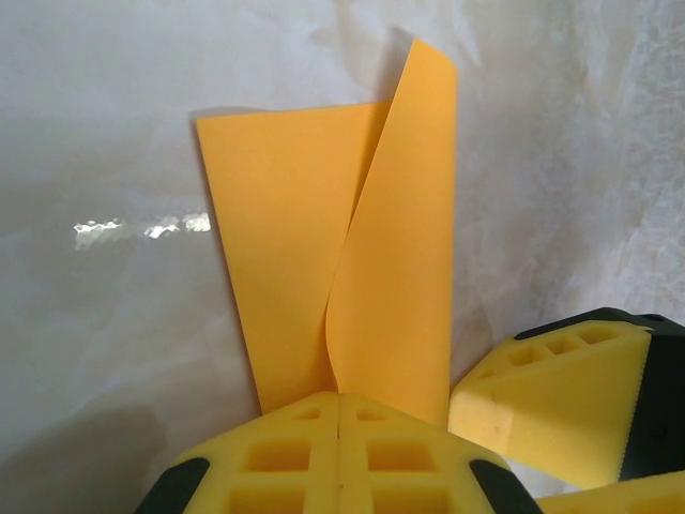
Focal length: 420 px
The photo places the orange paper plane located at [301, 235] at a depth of 89 mm.
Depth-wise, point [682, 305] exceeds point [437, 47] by 241 mm.
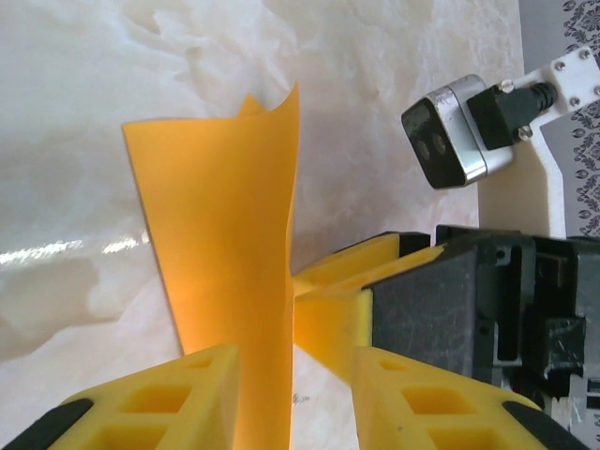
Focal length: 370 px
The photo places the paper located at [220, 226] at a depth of 158 mm.
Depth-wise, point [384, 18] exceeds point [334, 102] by 42 mm.
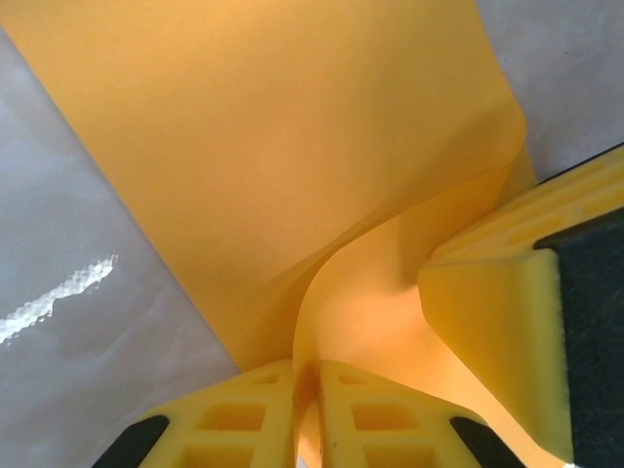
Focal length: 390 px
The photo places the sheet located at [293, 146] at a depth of 85 mm.
